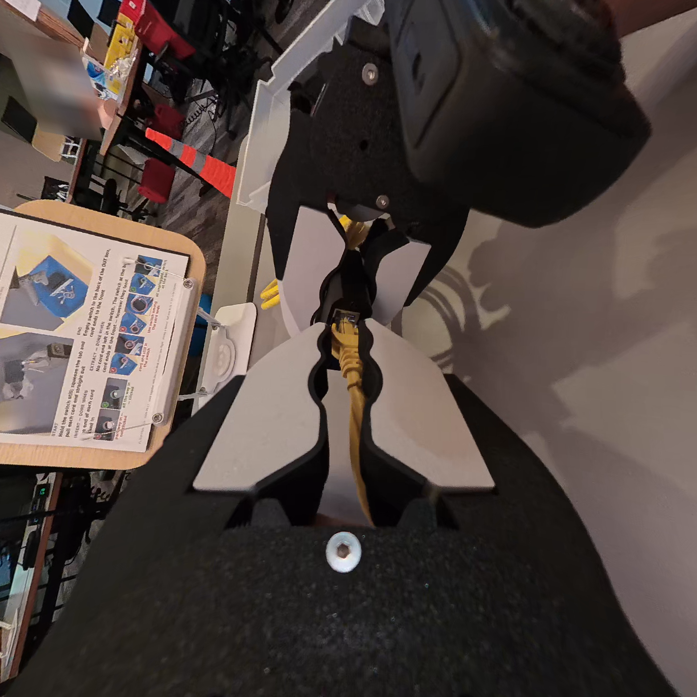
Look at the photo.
- ok so the spot at pixel x=12, y=105 and the spot at pixel x=383, y=392, which one is further away from the camera in this shot
[a] the spot at pixel x=12, y=105
[b] the spot at pixel x=383, y=392
- [a] the spot at pixel x=12, y=105
- Distance of the spot at pixel x=20, y=657 from the lens?
[a] 0.77 m
[b] 1.54 m
- [b] 1.54 m
- If you stretched a string from the spot at pixel x=12, y=105 straight to the spot at pixel x=28, y=652, how long would it be?
[a] 2.31 m
[b] 4.43 m
- [b] 4.43 m
- I want to know how far the spot at pixel x=189, y=299 is from the camera.
[a] 0.20 m
[b] 0.60 m
[c] 0.42 m
[d] 0.29 m
- [c] 0.42 m
- Distance of the spot at pixel x=204, y=307 from camera < 3 m?
[a] Yes
[b] No
- [a] Yes
